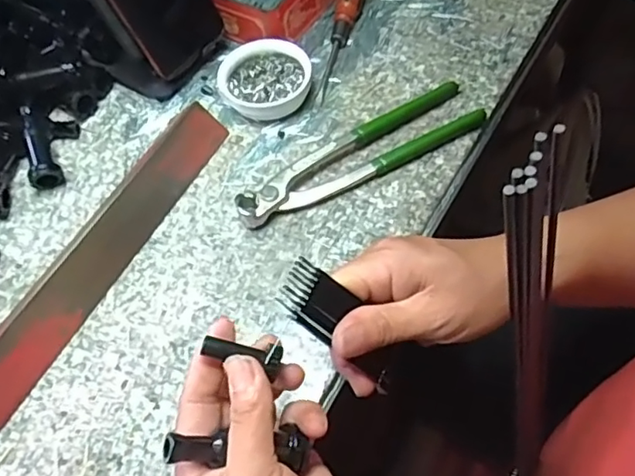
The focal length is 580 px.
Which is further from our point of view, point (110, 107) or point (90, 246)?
point (110, 107)

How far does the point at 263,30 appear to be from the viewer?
19.32 inches

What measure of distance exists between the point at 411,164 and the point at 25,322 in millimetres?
284

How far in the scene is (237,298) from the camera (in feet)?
1.288

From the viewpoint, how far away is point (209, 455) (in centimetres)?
26.5

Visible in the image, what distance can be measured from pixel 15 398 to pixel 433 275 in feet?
0.876

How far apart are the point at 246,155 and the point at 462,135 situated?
16.9 cm

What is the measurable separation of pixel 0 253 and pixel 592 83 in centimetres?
119.2

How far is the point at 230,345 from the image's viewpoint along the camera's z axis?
0.278 metres

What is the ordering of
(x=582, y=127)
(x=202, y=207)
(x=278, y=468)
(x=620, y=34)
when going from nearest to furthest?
1. (x=278, y=468)
2. (x=202, y=207)
3. (x=582, y=127)
4. (x=620, y=34)

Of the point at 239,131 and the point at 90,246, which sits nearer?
the point at 90,246

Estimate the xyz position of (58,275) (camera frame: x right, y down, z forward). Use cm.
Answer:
(-17.0, 2.5, 38.9)

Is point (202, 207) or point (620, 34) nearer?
point (202, 207)

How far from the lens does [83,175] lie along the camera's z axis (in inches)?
18.25

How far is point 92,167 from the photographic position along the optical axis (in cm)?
46.7

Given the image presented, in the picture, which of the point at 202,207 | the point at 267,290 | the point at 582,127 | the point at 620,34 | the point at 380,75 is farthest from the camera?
the point at 620,34

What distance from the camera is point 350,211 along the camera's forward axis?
0.422 metres

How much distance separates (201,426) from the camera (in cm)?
28.1

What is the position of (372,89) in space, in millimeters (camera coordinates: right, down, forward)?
(46, -124, 485)

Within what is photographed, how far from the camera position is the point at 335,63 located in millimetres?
502

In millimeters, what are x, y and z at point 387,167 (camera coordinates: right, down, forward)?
(52, -52, 432)

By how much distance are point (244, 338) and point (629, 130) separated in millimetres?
1304

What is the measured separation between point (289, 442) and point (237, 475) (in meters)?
0.043
